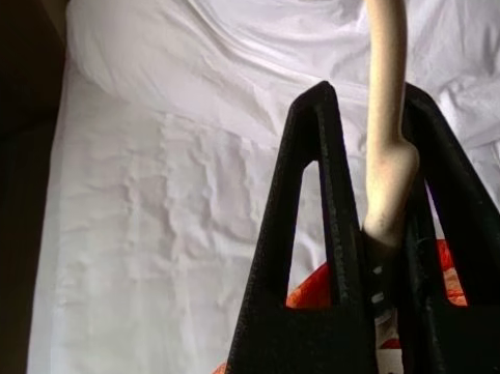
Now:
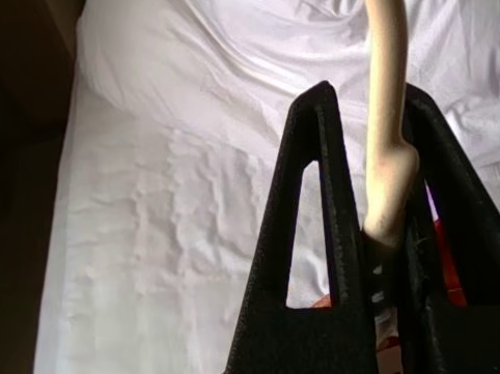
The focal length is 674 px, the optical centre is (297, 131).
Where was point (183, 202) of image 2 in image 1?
[176, 187]
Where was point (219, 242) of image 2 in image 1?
[213, 227]
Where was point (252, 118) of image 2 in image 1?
[244, 101]
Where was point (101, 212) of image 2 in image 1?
[93, 198]
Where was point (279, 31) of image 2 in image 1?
[270, 12]
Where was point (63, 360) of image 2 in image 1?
[57, 347]
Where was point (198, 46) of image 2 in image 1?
[189, 28]
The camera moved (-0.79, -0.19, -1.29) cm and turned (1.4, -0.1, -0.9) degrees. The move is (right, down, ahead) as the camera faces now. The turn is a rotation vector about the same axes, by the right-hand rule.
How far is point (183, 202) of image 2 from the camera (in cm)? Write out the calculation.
Same point in image 1: (176, 187)
Lens distortion: small
With the camera's turn undone = (176, 187) rotated by (-1.4, 0.1, 0.9) degrees = (176, 202)
Parallax in x = 176 - 183 = -7 px, too small to triangulate
Depth ~ 107.1 cm
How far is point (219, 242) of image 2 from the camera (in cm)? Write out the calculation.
Same point in image 1: (213, 227)
Lens distortion: small
With the camera's turn undone = (213, 227) rotated by (-1.4, 0.1, 0.9) degrees = (212, 243)
Parallax in x = 212 - 219 = -7 px, too small to triangulate
Depth ~ 99.9 cm
